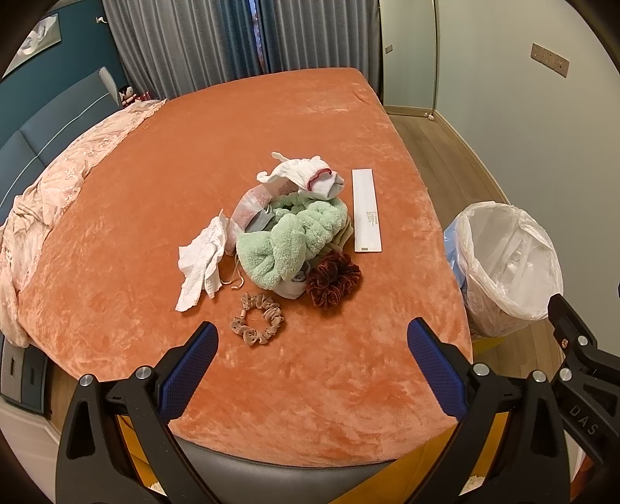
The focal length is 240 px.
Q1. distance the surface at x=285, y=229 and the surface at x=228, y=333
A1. Around 17.3 centimetres.

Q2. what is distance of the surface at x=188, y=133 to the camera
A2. Around 77.0 centimetres.

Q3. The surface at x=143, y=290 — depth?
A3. Around 37.1 centimetres.

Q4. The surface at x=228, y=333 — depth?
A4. Around 31.5 centimetres.

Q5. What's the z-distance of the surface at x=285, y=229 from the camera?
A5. Around 28.1 centimetres.

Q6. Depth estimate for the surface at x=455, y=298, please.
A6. Around 31.5 centimetres.

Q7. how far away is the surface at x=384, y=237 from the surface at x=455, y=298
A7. Around 15.7 centimetres.

